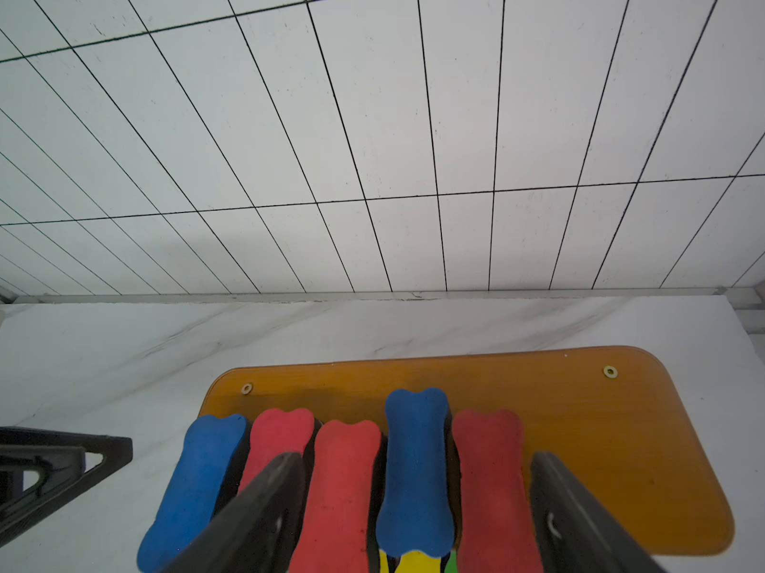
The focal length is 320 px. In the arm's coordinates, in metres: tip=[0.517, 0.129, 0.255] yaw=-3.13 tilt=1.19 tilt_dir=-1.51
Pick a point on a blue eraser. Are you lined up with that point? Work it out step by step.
Blue eraser: at (416, 516)
Going straight down, the gripper lands at: (438, 513)
Error right in the picture ≈ -0.010 m
Error up in the picture ≈ -0.002 m
Picture right, in the arm's axes = (cos(yaw), sin(yaw)) = (cos(-3.13), sin(-3.13)) = (-1.000, -0.012)
Picture up, in the arm's axes = (-sin(yaw), cos(yaw)) = (0.012, -1.000)
Move = error right × picture right + error up × picture up = -0.010 × (-1.000, -0.012) + (-0.002) × (0.012, -1.000) = (0.010, 0.002) m
New position = tip + move = (0.517, 0.129) + (0.010, 0.002) = (0.527, 0.131) m
Length of the move = √(0.010² + 0.002²) = 0.010 m
Lined up (within 0.02 m)? 0.010 < 0.02, so yes
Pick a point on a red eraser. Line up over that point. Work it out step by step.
Red eraser: at (499, 547)
Going straight down, the gripper lands at: (438, 513)
Error right in the picture ≈ 0.026 m
Error up in the picture ≈ -0.012 m
Picture right, in the arm's axes = (cos(yaw), sin(yaw)) = (cos(-3.13), sin(-3.13)) = (-1.000, -0.012)
Picture up, in the arm's axes = (-sin(yaw), cos(yaw)) = (0.012, -1.000)
Move = error right × picture right + error up × picture up = 0.026 × (-1.000, -0.012) + (-0.012) × (0.012, -1.000) = (-0.026, 0.012) m
New position = tip + move = (0.517, 0.129) + (-0.026, 0.012) = (0.491, 0.141) m
Length of the move = √((-0.026)² + 0.012²) = 0.029 m
Lined up before the move (within 0.02 m)? 0.029 ≥ 0.02, so no
